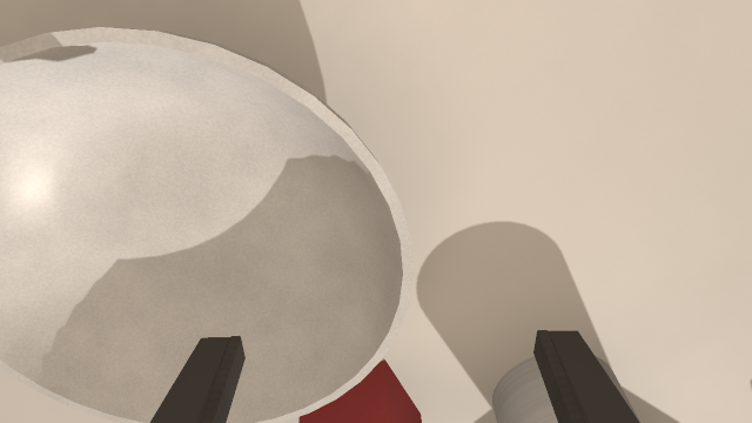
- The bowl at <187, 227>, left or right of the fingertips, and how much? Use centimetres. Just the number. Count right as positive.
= -6.6
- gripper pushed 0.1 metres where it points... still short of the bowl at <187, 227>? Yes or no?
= no
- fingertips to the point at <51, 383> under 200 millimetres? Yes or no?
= yes
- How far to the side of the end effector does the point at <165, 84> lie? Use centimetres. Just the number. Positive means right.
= -6.0
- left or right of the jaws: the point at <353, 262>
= left
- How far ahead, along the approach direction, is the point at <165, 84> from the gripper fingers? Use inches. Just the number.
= 2.0
